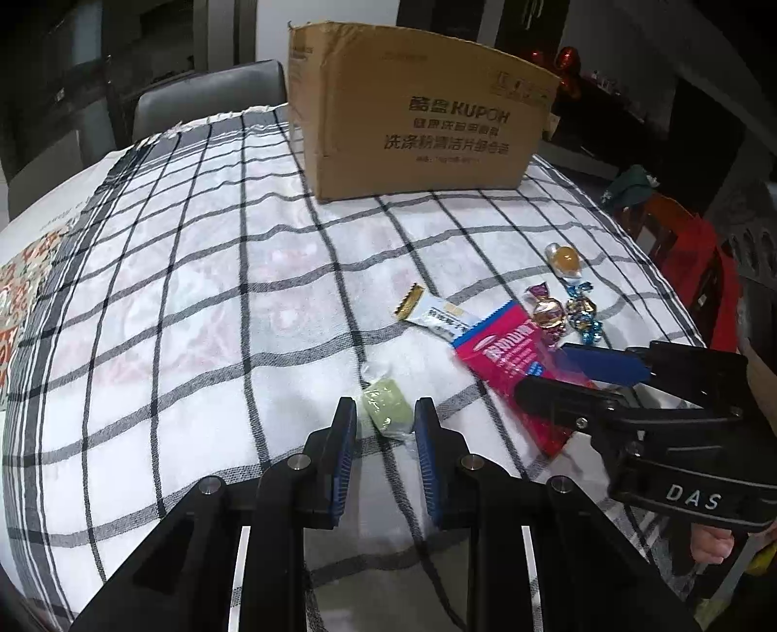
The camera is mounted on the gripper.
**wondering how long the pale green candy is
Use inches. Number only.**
1.1

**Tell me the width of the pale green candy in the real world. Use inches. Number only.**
0.7

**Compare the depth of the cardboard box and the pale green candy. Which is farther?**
cardboard box

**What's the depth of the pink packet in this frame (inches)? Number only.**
5.7

